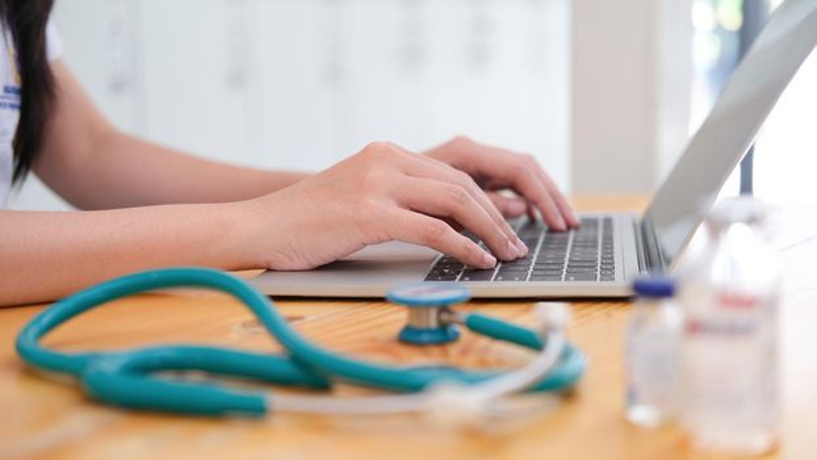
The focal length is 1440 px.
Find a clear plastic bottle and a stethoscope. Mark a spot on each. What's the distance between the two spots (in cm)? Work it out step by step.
Clear plastic bottle: at (732, 333), depth ≈ 61.9 cm
Stethoscope: at (301, 355), depth ≈ 68.6 cm
Gap in the image plane ≈ 19.1 cm
Depth gap = 68.6 - 61.9 = 6.7 cm
Total distance = √(gap in the image plane² + depth gap²) = √(19.1² + 6.7²) = 20.2 cm
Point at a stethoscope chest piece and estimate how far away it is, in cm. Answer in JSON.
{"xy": [428, 312], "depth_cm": 78.1}
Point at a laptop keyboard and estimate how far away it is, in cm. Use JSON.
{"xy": [544, 256], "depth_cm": 101.2}
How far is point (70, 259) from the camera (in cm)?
92.5
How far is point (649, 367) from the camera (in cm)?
65.0
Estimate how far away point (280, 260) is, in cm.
97.2
